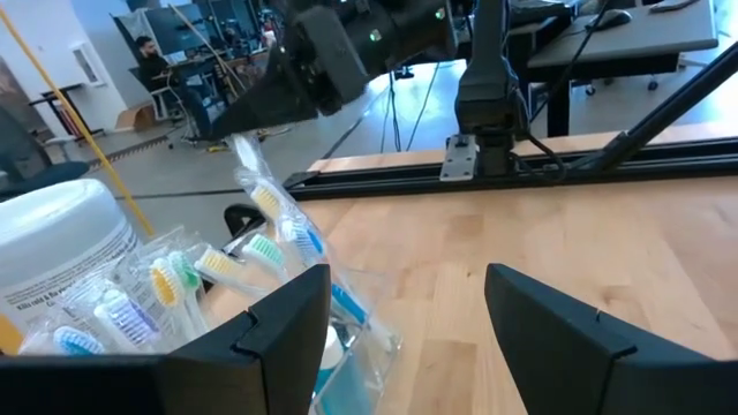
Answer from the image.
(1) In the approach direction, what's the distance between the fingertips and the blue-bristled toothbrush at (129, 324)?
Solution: 5.6 cm.
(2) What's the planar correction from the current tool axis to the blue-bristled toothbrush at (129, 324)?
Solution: Left 13.0 cm, down 6.0 cm.
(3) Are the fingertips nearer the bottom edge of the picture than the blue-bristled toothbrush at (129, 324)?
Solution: No.
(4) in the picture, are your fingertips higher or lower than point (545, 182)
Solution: Lower.
